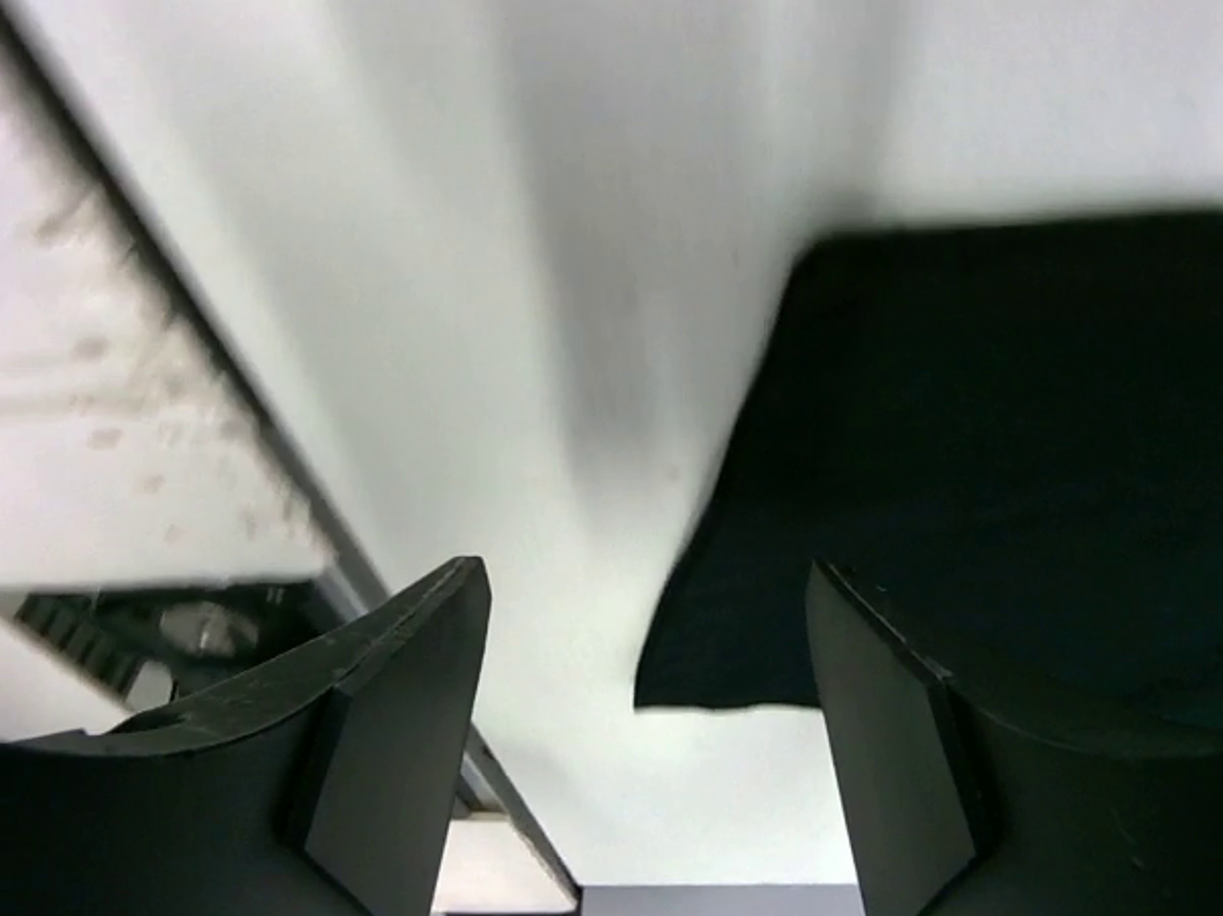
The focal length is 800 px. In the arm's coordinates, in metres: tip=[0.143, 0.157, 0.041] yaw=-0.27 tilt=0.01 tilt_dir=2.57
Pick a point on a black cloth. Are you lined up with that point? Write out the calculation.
Black cloth: pixel (1026, 425)
Spot straight below the gripper: (647, 423)
Offset right in the picture ≈ 0.081 m
Offset up in the picture ≈ 0.002 m
Picture right, in the arm's axes = (cos(yaw), sin(yaw)) = (cos(-0.27), sin(-0.27)) = (0.964, -0.267)
Picture up, in the arm's axes = (-sin(yaw), cos(yaw)) = (0.267, 0.964)
Move = offset right × picture right + offset up × picture up = 0.081 × (0.964, -0.267) + 0.002 × (0.267, 0.964) = (0.079, -0.020) m
Target = tip + move = (0.143, 0.157) + (0.079, -0.020) = (0.222, 0.137) m
Length of the move = √(0.079² + (-0.020)²) = 0.081 m
Lined up (within 0.02 m)? 0.081 ≥ 0.02, so no
